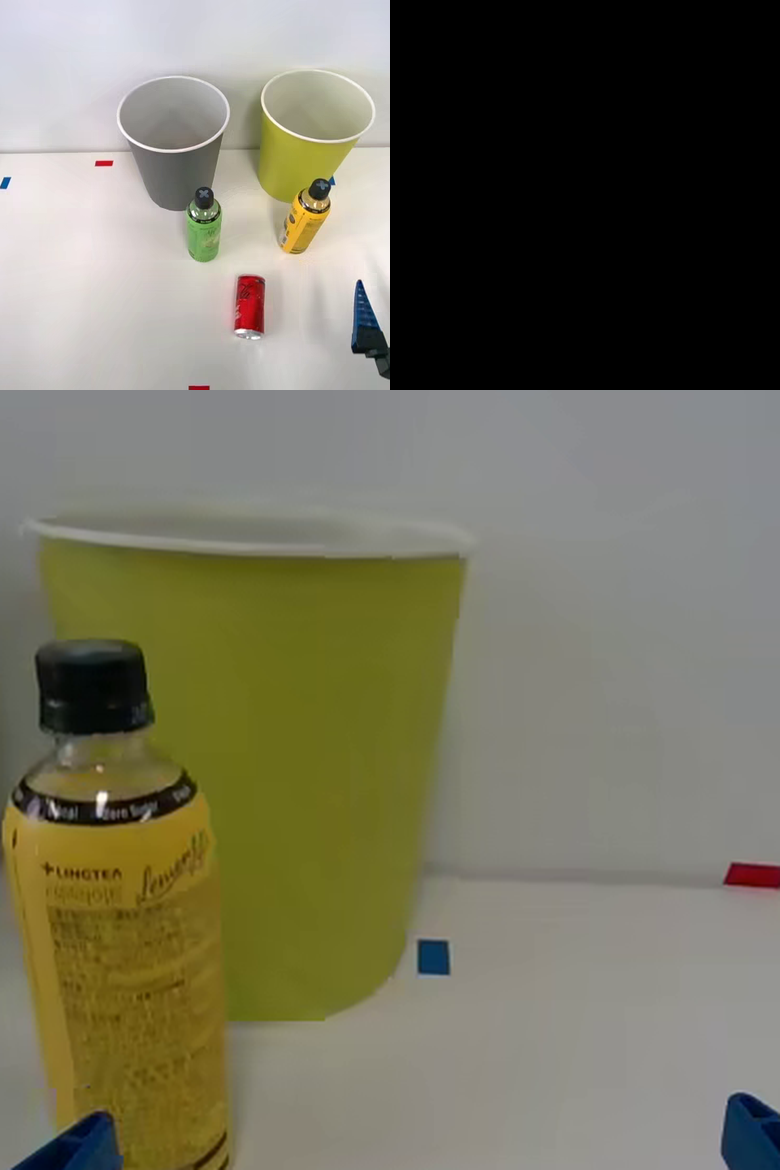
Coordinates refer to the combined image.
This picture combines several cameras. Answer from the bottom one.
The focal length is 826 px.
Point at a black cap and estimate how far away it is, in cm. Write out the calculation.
Location: (88, 682)
Opposite edges: (38, 687), (147, 687)
Size in the image = 147 - 38 = 109 px
Physical size ≈ 2.9 cm
Depth = focal length × physical size / size in the image = 826 × 2.9 / 109 = 22.0 cm
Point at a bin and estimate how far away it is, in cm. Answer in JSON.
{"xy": [269, 764], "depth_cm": 34.7}
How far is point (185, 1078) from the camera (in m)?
0.283
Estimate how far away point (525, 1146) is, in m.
0.357
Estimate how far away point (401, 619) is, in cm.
33.9
